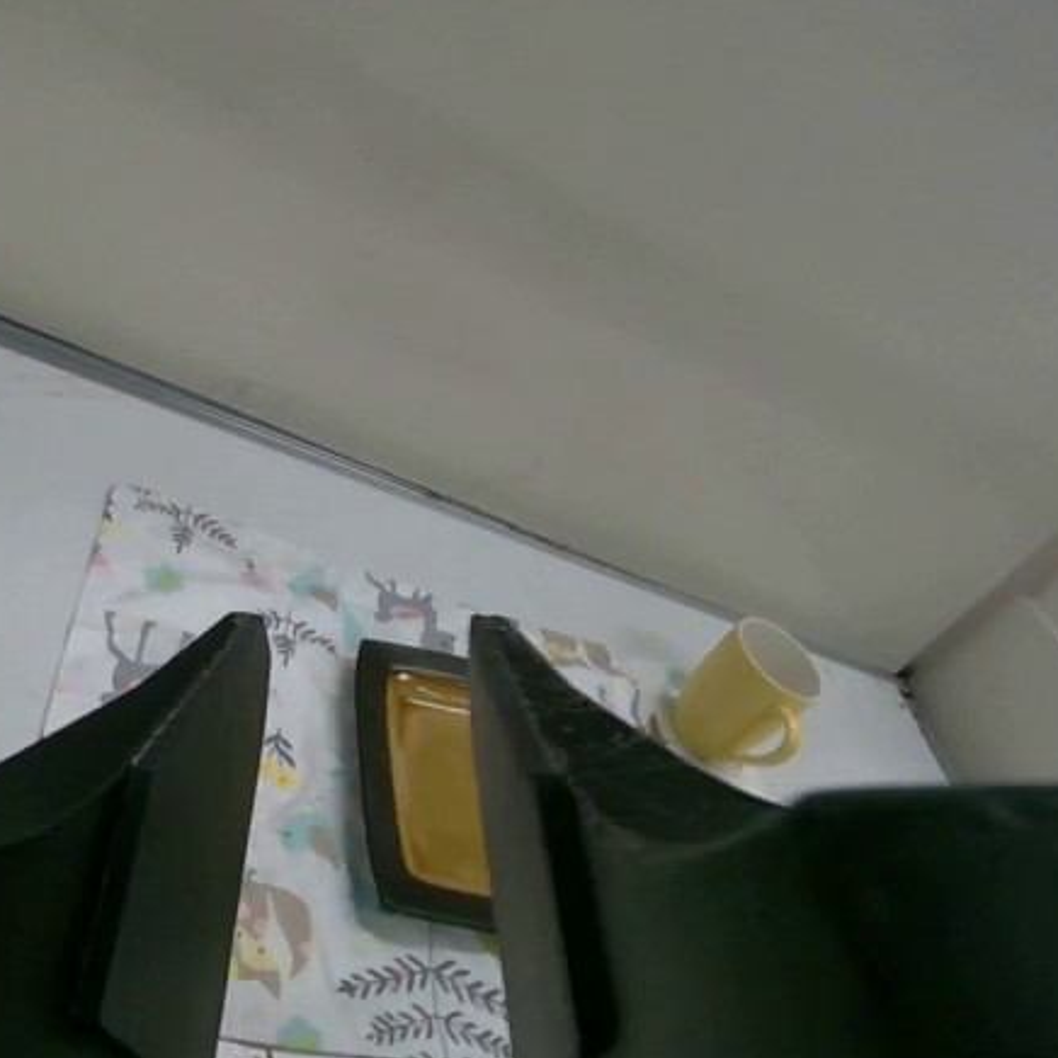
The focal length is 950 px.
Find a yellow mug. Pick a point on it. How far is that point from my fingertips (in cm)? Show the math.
Where the fingertips would meet: pixel (363, 631), depth ≈ 14.9 cm
Yellow mug: pixel (751, 685), depth ≈ 70.5 cm
Ahead = object depth − fingertip depth = 70.5 − 14.9 = 55.6 cm
Right of the fingertips ≈ 26.7 cm
Down from the fingertips ≈ 10.1 cm
Distance = √(ahead² + right² + down²) = √(55.6² + 26.7² + 10.1²) = 62.5 cm
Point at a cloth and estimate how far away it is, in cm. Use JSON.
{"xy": [340, 976], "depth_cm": 48.1}
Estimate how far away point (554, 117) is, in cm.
65.8
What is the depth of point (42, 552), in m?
0.58
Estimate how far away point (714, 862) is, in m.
0.04
